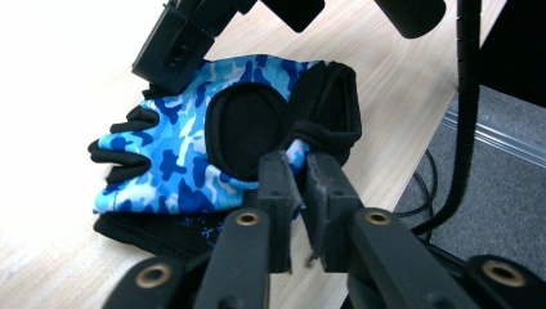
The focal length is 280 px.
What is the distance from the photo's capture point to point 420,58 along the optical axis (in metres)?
0.206

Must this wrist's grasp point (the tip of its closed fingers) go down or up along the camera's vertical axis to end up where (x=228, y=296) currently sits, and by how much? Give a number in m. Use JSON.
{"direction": "down", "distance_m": 0.017}

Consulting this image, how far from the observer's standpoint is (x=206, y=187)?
0.356ft

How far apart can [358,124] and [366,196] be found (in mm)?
39

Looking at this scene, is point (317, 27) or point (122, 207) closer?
point (122, 207)

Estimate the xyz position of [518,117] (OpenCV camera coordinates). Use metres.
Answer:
(1.040, -0.157, 1.176)

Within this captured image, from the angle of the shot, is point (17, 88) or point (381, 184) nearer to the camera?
point (381, 184)

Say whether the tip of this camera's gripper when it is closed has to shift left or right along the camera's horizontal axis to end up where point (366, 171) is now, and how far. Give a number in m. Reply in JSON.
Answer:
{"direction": "right", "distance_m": 0.039}

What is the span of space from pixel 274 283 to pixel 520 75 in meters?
1.484

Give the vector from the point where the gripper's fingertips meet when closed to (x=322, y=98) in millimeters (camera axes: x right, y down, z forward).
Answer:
(11, -31, 2)

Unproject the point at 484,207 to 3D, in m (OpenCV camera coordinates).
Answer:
(0.700, 0.176, 0.916)

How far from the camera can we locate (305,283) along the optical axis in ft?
0.368

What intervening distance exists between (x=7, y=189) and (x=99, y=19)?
0.157m

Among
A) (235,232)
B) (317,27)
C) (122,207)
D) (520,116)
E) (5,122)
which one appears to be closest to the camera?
(235,232)

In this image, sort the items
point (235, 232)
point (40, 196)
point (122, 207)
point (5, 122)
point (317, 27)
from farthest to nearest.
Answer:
point (317, 27), point (5, 122), point (40, 196), point (122, 207), point (235, 232)

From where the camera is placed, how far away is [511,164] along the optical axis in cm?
102.7

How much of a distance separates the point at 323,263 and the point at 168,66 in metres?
0.104

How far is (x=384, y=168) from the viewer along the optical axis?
148 millimetres

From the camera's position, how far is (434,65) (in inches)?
7.95

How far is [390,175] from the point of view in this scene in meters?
0.145

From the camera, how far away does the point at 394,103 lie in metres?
0.177

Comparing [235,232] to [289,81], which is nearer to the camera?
[235,232]

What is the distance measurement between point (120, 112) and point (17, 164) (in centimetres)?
5.5

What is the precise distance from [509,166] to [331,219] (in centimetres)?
127.2

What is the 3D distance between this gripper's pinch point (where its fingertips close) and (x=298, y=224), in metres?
0.021

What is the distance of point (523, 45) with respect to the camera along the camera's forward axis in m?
1.055

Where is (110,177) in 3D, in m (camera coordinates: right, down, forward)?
(-0.066, 0.009, 0.112)
